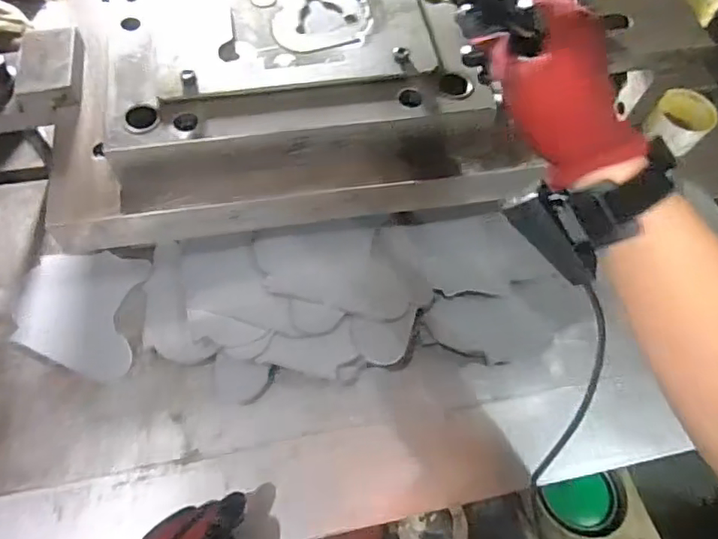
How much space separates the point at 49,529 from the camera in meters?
0.492

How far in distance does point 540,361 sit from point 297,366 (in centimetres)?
24.7

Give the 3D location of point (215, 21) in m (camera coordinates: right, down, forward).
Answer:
(-0.130, -0.225, 0.491)

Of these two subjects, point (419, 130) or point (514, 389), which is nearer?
point (419, 130)

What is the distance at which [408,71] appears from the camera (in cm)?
47.4

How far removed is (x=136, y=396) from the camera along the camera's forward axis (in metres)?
0.543

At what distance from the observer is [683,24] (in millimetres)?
632

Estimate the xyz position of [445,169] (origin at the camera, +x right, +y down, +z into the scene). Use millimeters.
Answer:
(75, -89, 504)

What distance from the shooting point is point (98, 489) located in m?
0.510

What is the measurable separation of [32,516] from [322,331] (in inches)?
11.64

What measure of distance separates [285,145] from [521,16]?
0.212 m

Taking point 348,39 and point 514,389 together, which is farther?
point 514,389

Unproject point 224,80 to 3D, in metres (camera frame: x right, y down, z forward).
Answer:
(-0.114, -0.159, 0.459)

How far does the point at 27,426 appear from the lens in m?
0.521

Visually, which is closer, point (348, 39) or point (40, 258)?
point (348, 39)

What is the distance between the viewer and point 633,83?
0.683 metres

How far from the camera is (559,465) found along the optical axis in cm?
57.6

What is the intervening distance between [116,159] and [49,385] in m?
0.243

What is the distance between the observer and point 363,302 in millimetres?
526

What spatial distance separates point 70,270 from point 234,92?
288 millimetres

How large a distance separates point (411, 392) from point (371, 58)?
1.008ft

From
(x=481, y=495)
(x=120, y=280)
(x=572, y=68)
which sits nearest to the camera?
(x=572, y=68)

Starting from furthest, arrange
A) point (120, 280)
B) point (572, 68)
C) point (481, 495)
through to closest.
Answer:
point (120, 280) → point (481, 495) → point (572, 68)
